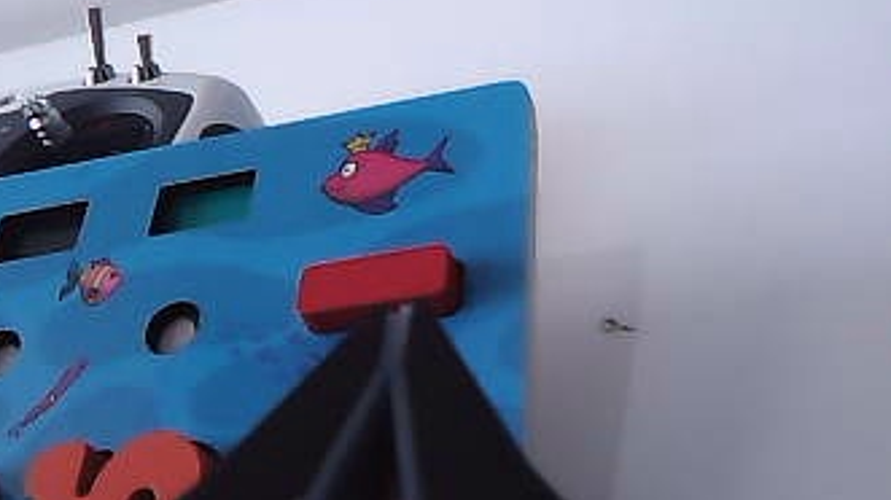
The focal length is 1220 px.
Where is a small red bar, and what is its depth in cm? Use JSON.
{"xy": [380, 286], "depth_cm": 24.4}
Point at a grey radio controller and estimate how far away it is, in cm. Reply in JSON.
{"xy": [1, 143], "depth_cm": 36.3}
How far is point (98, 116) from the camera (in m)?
0.365
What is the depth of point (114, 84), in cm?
37.6
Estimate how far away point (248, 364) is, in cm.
25.2
